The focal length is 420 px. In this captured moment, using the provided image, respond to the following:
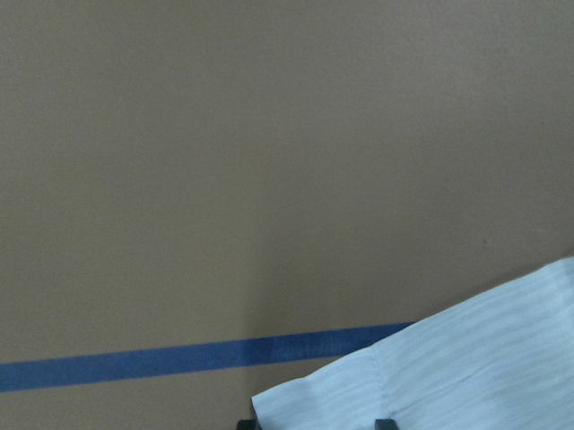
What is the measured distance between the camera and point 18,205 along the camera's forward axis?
0.157 meters

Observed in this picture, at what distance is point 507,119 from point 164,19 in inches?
5.92

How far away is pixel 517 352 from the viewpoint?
168 millimetres

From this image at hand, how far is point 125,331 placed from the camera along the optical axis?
0.157m

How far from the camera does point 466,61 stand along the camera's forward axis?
0.594 feet

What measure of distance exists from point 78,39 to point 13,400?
14.0 cm

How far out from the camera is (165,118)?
0.166m

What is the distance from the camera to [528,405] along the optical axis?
0.164 meters

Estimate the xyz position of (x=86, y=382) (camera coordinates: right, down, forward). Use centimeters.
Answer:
(-7.5, 6.1, 15.4)

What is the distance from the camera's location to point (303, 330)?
0.538 ft

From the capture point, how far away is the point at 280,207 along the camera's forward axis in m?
0.167

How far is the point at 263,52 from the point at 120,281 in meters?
0.108

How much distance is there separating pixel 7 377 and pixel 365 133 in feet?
0.544

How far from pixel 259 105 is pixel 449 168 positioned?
3.30 inches

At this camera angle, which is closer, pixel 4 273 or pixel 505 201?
pixel 4 273

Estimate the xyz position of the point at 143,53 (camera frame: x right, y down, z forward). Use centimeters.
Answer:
(-5.8, -6.6, 16.7)

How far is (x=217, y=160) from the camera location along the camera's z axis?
0.166 meters

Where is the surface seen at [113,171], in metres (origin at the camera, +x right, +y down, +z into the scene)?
(-0.068, -0.018, 0.162)

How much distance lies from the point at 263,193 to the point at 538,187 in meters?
0.118

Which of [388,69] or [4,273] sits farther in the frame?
[388,69]
